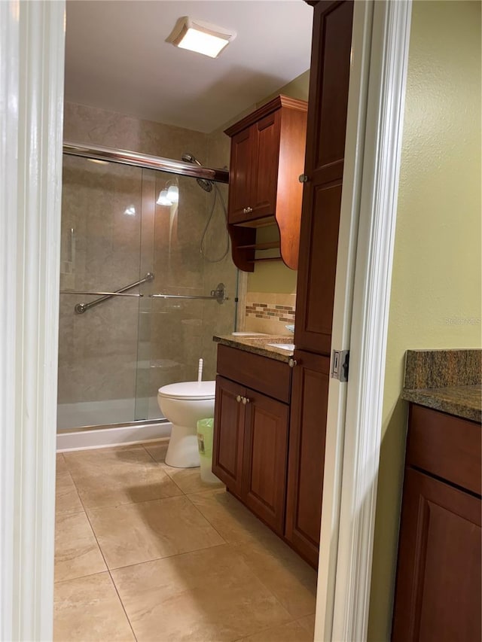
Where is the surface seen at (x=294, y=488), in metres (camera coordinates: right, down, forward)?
(0.21, 0.65, 1.74)

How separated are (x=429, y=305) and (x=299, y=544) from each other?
105cm

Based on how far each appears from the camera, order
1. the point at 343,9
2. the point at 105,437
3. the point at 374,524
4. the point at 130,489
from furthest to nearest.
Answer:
the point at 105,437 > the point at 130,489 > the point at 343,9 > the point at 374,524

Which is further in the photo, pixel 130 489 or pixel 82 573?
pixel 130 489

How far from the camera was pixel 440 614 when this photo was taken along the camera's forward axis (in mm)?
1107

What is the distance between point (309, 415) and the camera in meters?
1.66

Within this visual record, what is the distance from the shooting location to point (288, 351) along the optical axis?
184cm

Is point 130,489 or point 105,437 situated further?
point 105,437

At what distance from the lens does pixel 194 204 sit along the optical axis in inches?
144

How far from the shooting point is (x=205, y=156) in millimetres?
3811

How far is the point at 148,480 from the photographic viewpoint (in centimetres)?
256

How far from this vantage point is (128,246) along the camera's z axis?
364 cm

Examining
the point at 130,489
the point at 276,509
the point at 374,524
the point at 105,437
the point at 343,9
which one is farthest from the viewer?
the point at 105,437

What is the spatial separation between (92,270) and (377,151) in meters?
2.88

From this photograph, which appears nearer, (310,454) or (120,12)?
(310,454)

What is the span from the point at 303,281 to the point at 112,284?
2.30 metres

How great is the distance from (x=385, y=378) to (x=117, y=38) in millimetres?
2258

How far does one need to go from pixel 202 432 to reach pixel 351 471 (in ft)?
5.03

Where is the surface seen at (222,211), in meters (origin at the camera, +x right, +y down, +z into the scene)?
(-0.14, -0.85, 3.53)

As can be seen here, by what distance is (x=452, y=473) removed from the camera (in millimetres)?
1086

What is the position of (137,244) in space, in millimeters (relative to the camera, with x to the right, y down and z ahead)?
(-835, -619, 3652)

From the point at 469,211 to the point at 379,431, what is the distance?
2.19ft

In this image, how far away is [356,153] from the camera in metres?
1.13
